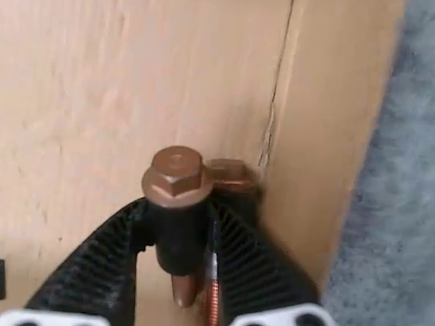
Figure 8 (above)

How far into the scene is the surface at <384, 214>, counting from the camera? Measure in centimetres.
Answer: 14.7
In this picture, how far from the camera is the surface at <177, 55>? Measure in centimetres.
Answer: 13.7
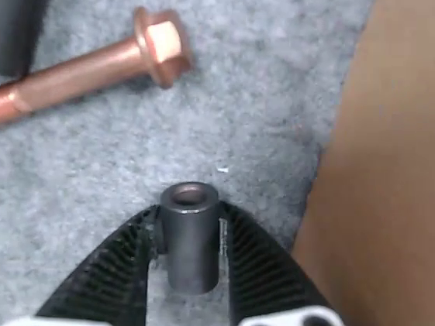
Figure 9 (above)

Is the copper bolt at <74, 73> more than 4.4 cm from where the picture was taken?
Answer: Yes
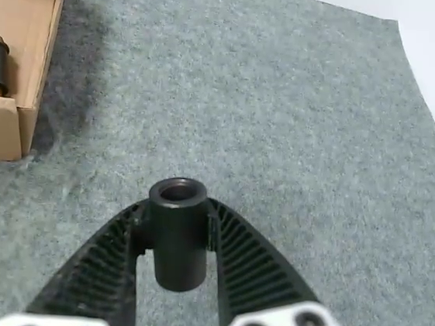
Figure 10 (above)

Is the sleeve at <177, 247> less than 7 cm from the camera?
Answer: No
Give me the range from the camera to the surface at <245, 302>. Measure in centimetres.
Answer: 8.8
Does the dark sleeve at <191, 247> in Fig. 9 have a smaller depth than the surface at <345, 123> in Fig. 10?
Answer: Yes
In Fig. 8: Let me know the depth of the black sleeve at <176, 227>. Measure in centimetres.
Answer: 11.2
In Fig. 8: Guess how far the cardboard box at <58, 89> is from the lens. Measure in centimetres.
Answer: 13.8
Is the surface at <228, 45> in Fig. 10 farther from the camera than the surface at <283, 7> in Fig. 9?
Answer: Yes
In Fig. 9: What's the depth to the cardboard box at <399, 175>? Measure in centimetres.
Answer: 7.3
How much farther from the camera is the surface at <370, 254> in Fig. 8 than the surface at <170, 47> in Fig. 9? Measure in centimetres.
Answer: 6.7
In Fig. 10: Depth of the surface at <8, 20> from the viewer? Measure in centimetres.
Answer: 28.2
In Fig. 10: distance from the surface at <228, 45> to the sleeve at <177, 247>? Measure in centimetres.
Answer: 29.4
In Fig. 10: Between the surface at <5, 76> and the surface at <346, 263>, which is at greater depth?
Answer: surface at <346, 263>
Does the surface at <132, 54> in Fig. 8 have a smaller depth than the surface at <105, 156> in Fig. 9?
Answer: No
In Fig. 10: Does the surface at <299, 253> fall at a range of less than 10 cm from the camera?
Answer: No
